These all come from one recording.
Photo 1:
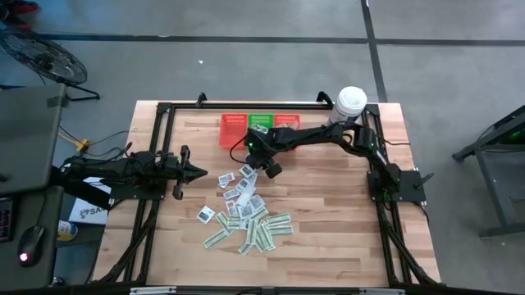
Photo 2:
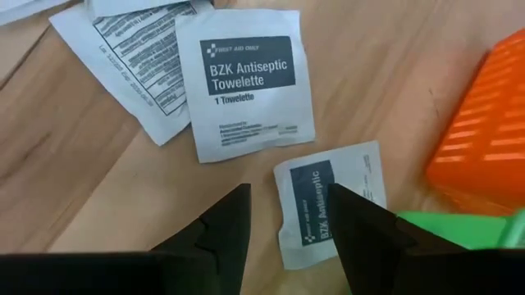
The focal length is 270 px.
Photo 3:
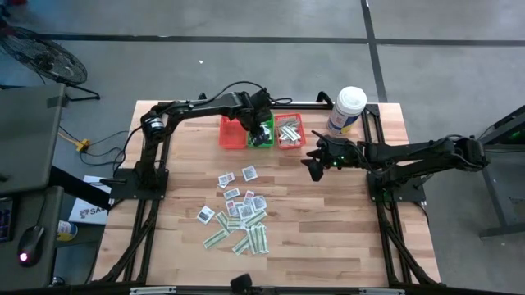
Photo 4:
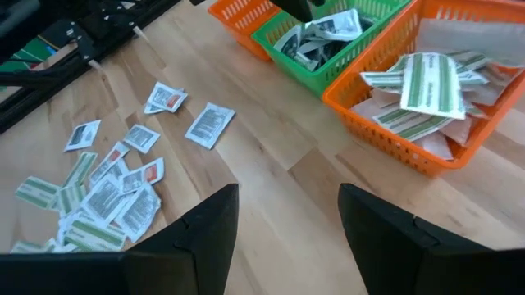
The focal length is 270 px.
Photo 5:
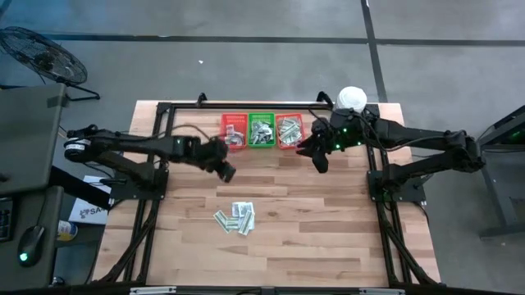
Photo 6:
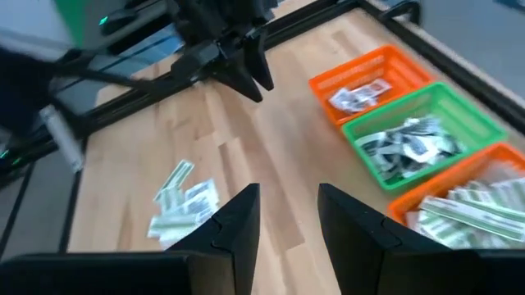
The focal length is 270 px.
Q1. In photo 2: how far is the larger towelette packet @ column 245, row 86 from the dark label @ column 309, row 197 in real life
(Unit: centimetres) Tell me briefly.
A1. Estimated: 5.6 cm.

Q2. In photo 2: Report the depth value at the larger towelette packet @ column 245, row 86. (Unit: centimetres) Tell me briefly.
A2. I'd say 10.9 cm.

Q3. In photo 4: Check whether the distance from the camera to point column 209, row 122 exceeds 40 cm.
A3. no

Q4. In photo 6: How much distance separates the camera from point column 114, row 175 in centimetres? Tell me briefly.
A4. Approximately 54.5 cm.

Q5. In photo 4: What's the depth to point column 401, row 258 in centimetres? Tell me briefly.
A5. Looks like 6.6 cm.

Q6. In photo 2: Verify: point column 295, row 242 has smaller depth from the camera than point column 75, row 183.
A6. no

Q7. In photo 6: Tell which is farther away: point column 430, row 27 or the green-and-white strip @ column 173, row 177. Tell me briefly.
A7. Point column 430, row 27 is further away.

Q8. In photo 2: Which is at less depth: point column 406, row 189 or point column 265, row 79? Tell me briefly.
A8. Point column 265, row 79 is nearer the lens.

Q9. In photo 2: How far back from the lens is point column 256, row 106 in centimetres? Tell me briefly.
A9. Looks like 11.1 cm.

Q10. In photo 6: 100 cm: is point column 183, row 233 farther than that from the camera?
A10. no

